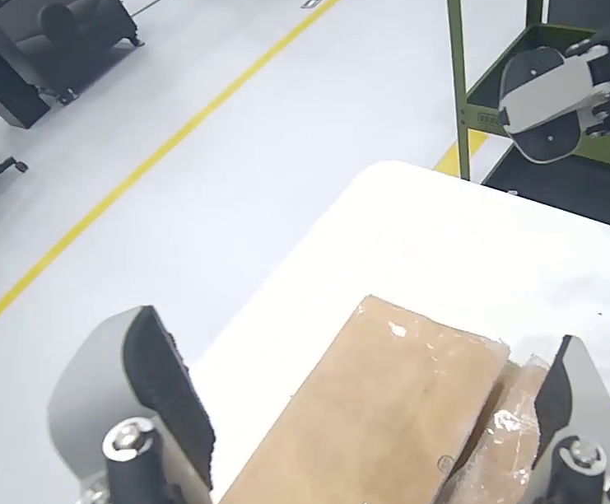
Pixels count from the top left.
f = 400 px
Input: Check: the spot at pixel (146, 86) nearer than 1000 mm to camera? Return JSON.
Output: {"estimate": false}
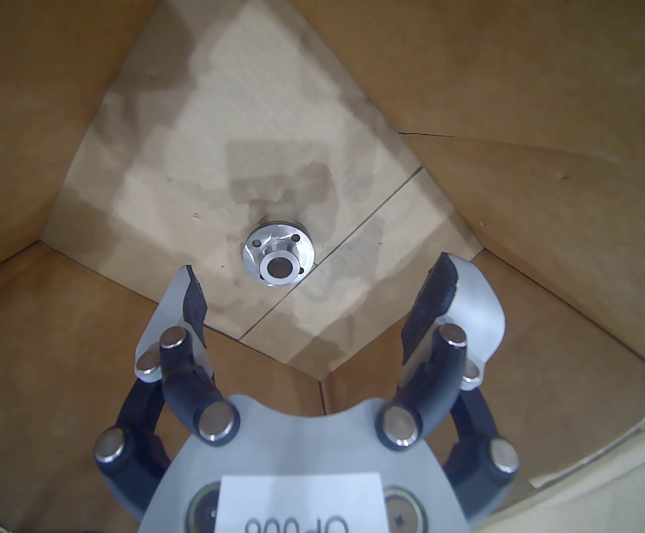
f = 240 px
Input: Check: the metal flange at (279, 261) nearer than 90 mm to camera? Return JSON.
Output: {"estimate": false}
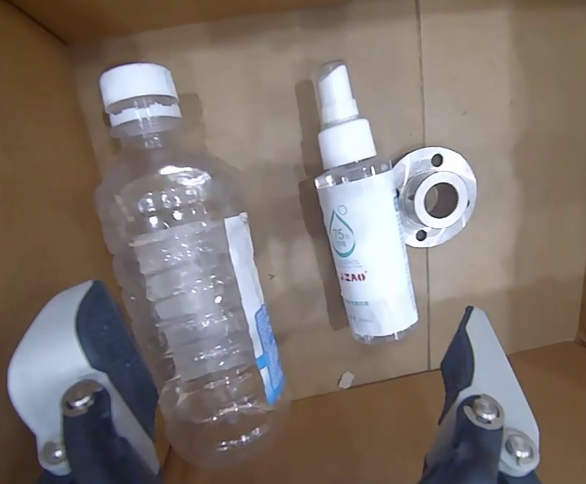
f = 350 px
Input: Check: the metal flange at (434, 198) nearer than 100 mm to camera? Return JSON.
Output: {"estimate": false}
